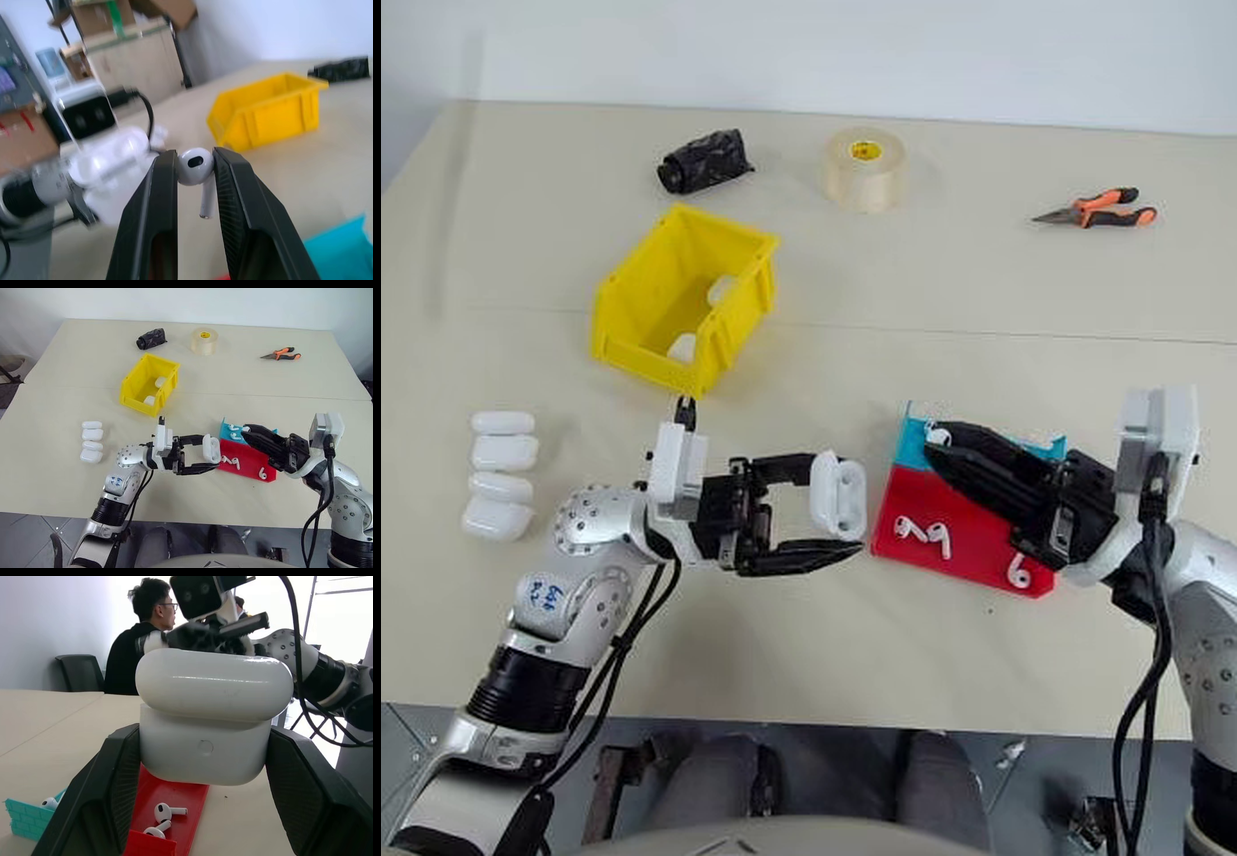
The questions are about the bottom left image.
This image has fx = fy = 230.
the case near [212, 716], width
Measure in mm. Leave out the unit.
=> 50
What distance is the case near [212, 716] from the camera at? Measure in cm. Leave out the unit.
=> 8.0
